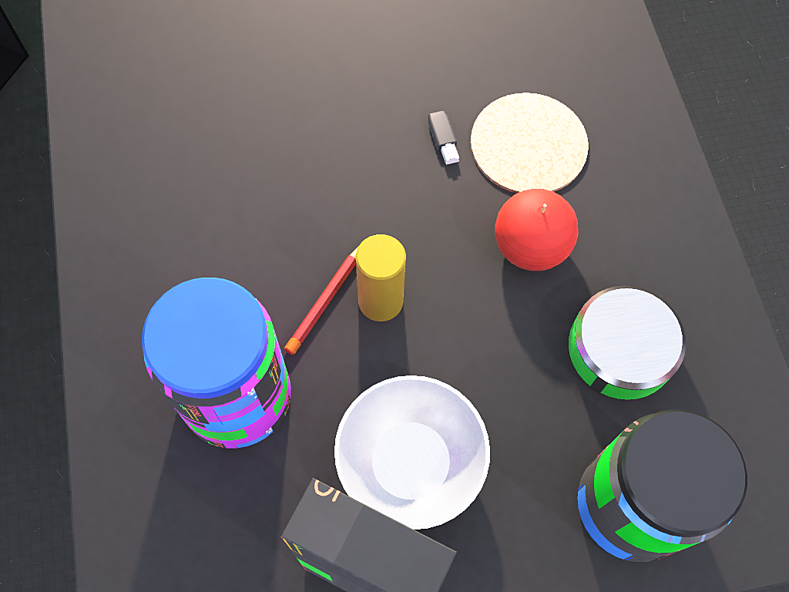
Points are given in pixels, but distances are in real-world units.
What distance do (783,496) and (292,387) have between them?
38.1 centimetres

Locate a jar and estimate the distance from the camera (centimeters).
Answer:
[217, 361], 55.1 centimeters

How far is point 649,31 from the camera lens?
0.83 metres

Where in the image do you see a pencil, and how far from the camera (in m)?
(321, 304), 0.708 m

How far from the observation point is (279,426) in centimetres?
67.8

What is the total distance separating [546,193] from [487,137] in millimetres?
107

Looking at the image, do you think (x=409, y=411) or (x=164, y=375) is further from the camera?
(x=409, y=411)

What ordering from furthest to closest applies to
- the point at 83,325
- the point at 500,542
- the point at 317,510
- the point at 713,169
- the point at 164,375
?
the point at 713,169, the point at 83,325, the point at 500,542, the point at 164,375, the point at 317,510

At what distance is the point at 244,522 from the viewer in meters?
0.65

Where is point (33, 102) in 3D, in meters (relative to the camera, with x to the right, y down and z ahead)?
(-0.631, -0.339, 1.543)

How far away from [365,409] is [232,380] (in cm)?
14.1

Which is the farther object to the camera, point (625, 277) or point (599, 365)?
point (625, 277)

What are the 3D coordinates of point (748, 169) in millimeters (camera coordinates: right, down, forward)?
(606, -216, 1512)

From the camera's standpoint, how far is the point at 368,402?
65.7cm

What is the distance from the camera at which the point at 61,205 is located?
0.75 metres

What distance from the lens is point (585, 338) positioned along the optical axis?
2.206 feet

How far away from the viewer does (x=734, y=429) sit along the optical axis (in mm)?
682

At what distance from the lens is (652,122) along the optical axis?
79.1cm

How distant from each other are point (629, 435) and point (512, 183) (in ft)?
0.92
